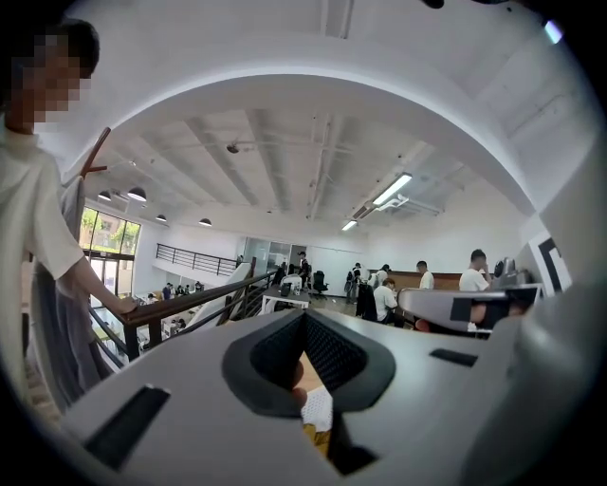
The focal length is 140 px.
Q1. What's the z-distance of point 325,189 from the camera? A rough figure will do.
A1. around 399 cm

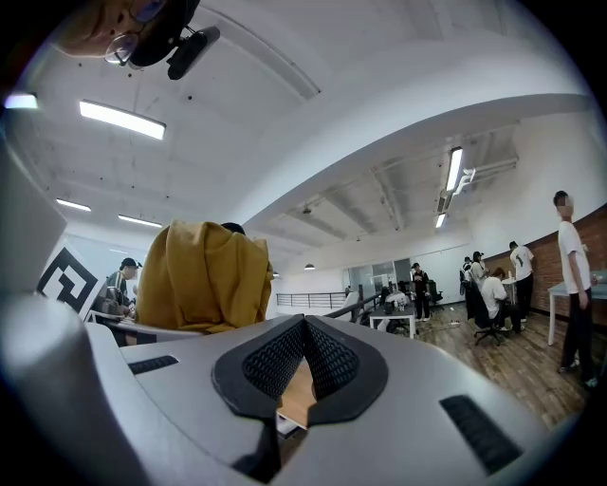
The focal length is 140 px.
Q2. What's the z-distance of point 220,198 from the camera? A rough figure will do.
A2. around 304 cm

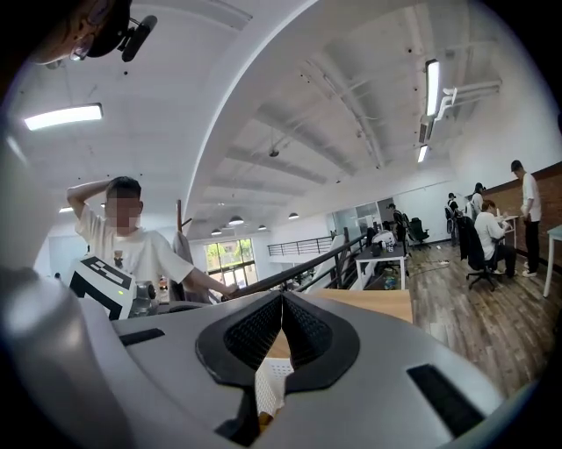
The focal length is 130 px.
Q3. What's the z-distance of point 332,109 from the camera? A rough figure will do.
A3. around 195 cm

